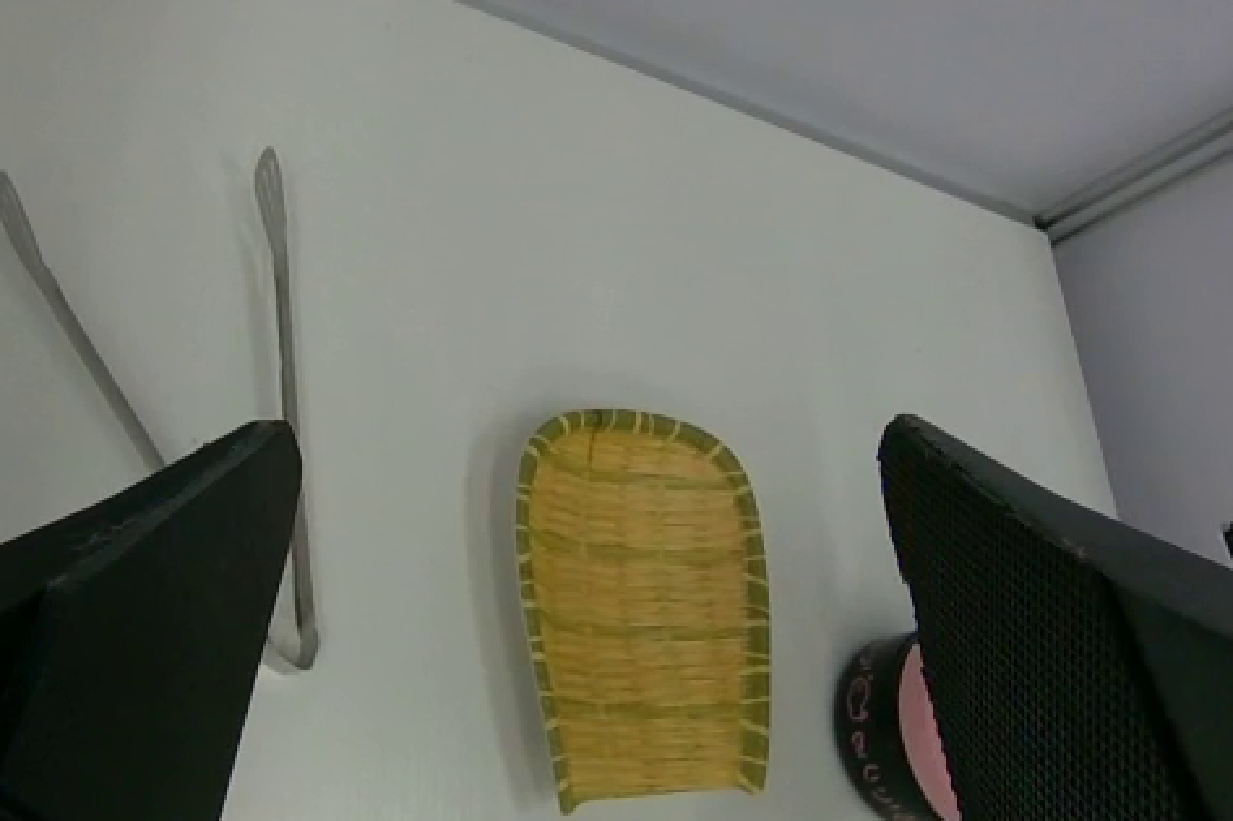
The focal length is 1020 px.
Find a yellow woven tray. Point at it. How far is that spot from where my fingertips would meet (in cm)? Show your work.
Where the fingertips would meet: pixel (580, 443), depth: about 14.9 cm
Yellow woven tray: pixel (639, 538), depth: about 60.6 cm
Forward = object depth - fingertip depth = 60.6 - 14.9 = 45.7 cm
Right of the fingertips: about 3.8 cm
Down from the fingertips: about 11.6 cm
Total distance = sqrt(forward^2 + right^2 + down^2) = sqrt(45.7^2 + 3.8^2 + 11.6^2) = 47.3 cm
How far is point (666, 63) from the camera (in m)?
0.812
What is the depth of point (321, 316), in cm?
56.6
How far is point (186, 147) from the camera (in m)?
0.565
